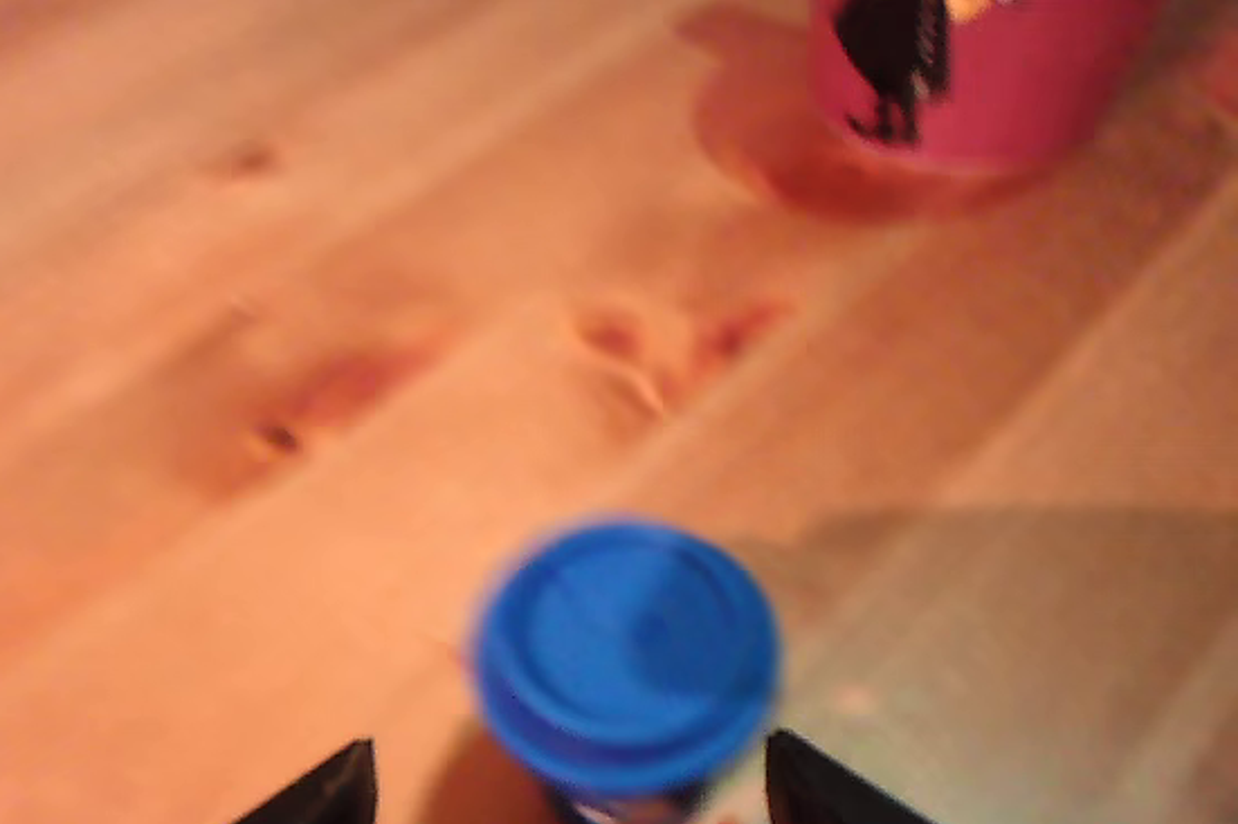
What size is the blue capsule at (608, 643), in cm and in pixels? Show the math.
Real size ≈ 3.4 cm
Edges: (524, 561), (733, 764)
Size in the image = √((733 - 524)² + (764 - 561)²) = 291 px
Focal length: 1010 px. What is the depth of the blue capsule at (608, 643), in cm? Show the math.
Depth = focal length × real size / size in the image = 1010 × 3.4 / 291 = 11.8 cm
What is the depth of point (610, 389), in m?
0.199
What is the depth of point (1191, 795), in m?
0.143
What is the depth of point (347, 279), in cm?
22.6
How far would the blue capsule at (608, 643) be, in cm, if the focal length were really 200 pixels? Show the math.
Depth = focal length × real size / size in the image = 200 × 3.4 / 291 = 2.3 cm
